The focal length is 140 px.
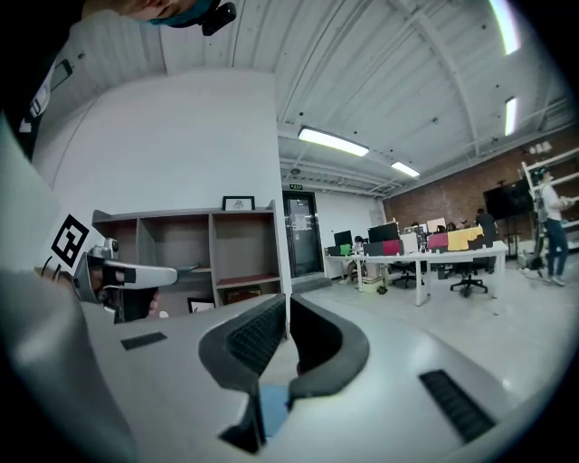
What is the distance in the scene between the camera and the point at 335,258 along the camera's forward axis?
10.348 feet

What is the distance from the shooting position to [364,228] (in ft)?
13.69

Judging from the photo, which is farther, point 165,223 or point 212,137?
point 212,137

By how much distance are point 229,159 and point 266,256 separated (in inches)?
21.65

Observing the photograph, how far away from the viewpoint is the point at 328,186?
3.64m

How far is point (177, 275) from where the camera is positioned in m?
0.16

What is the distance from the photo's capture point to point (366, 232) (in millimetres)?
4178

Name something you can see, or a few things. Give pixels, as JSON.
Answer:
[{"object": "book", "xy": [270, 401]}]

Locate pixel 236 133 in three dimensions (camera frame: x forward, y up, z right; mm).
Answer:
(693, 576, -327)

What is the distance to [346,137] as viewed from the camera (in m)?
2.03

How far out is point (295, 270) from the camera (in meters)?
3.37

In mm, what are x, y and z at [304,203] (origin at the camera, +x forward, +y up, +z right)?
(3729, 719, 374)

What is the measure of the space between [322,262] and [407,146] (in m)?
3.38

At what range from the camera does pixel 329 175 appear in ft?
11.02

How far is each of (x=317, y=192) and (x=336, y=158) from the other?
1.31 meters

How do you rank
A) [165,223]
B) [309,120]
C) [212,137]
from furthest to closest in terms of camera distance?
1. [309,120]
2. [212,137]
3. [165,223]

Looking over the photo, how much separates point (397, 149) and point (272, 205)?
3274mm

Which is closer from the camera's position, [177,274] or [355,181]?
[177,274]
